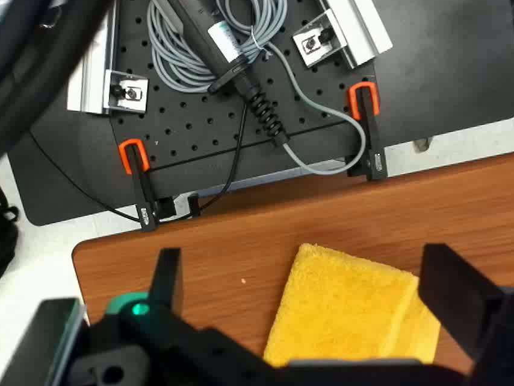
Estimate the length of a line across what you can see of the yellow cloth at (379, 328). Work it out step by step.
True size ≈ 18.0 cm
Opposite edges: (280, 301), (438, 344)
Size in the image = sqrt((438 - 280)^2 + (344 - 301)^2) = 164 px
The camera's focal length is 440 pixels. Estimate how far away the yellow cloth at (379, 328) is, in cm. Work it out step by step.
Distance = focal length * true size / size in the image = 440 * 18.0 / 164 = 48.3 cm
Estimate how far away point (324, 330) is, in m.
0.501
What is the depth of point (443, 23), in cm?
48.6
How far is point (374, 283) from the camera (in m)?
0.483
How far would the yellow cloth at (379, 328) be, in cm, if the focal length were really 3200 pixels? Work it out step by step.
Distance = focal length * true size / size in the image = 3200 * 18.0 / 164 = 351.2 cm
